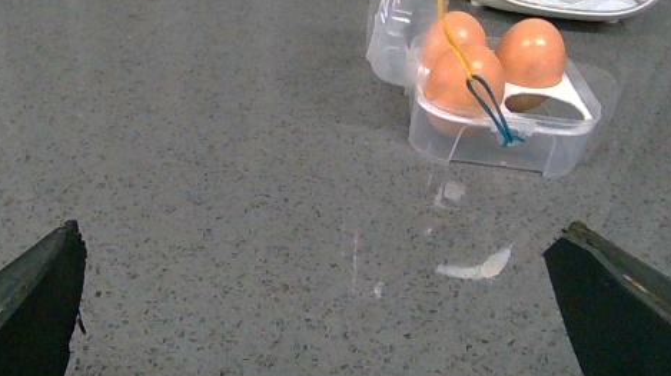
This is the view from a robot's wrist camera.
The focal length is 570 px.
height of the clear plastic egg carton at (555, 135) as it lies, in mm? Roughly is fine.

37 mm

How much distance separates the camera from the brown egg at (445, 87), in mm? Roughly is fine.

317 mm

